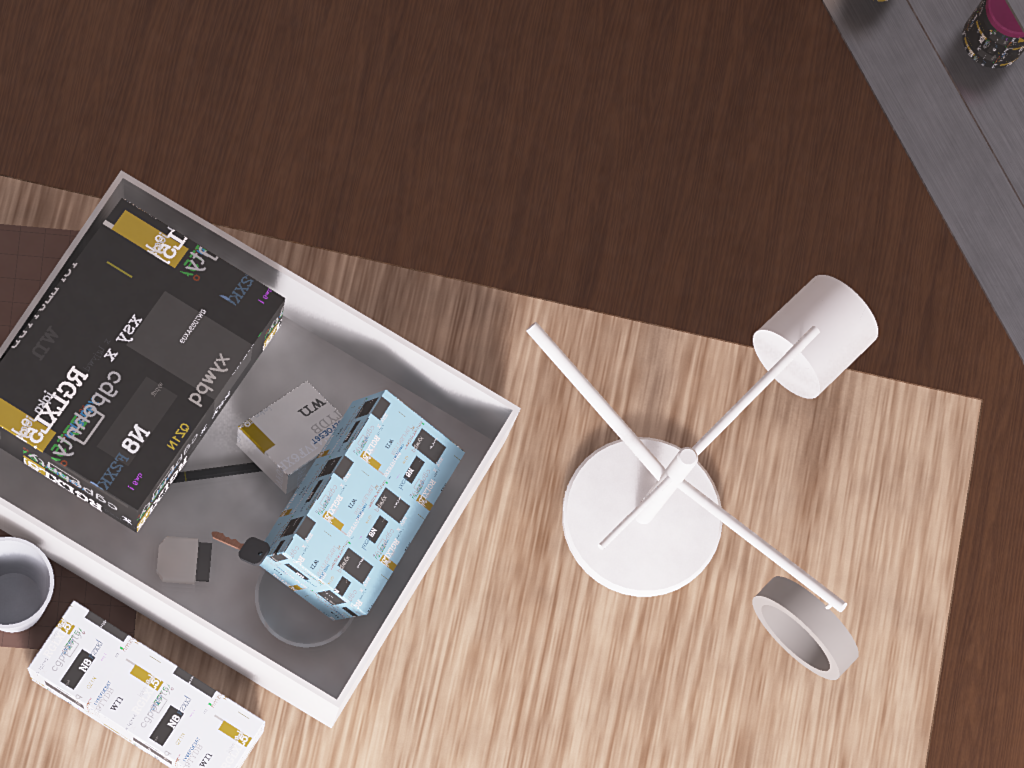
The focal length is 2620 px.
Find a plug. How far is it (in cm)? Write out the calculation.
Pixel: (184, 560)
Edge pixels: (158, 558), (210, 562)
Size in pixels = √((210 - 158)² + (562 - 558)²) = 52 px
Physical size ≈ 4.5 cm
Depth = focal length · physical size / size in pixels = 2620 · 4.5 / 52 = 226.7 cm
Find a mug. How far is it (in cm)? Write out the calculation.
Pixel: (832, 342)
Edge pixels: (785, 304), (845, 367)
Size in pixels = √((845 - 785)² + (367 - 304)²) = 87 px
Physical size ≈ 7.5 cm
Depth = focal length · physical size / size in pixels = 2620 · 7.5 / 87 = 225.9 cm
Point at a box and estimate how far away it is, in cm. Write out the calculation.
Pixel: (360, 506)
Edge pixels: (303, 597), (418, 415)
Size in pixels = √((418 - 303)² + (597 - 415)²) = 215 px
Physical size ≈ 18.4 cm
Depth = focal length · physical size / size in pixels = 2620 · 18.4 / 215 = 224.2 cm
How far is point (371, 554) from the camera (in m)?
2.203
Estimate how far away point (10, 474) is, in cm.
228.7
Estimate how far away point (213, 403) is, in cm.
217.8
